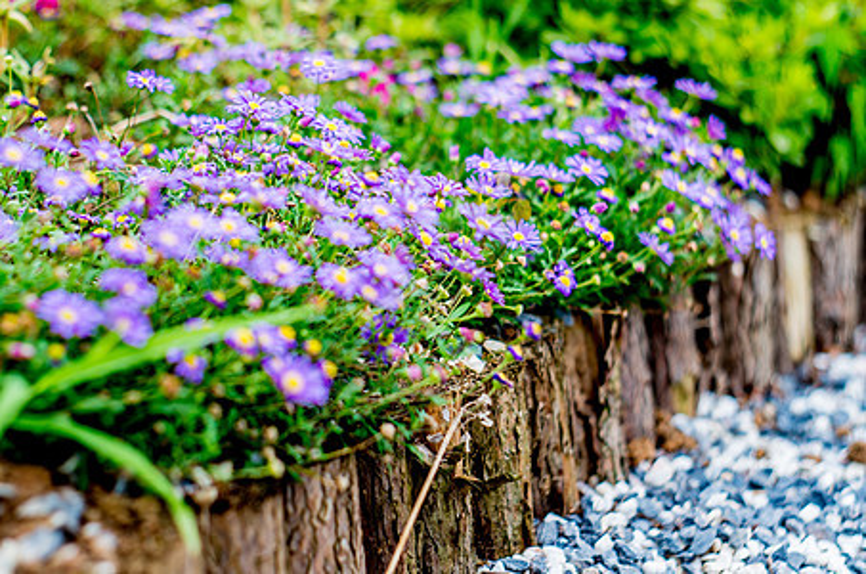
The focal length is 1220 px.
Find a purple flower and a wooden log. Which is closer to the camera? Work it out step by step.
Purple flower: at (299, 379), depth: about 56.7 cm
Wooden log: at (572, 410), depth: about 84.0 cm
Comparison: 56.7 < 84.0
Closer: purple flower
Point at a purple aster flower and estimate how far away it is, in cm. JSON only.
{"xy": [69, 314], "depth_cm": 54.6}
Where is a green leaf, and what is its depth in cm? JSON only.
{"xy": [157, 349], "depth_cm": 53.3}
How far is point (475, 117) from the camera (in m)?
0.979
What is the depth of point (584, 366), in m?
0.857
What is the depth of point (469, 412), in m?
0.718
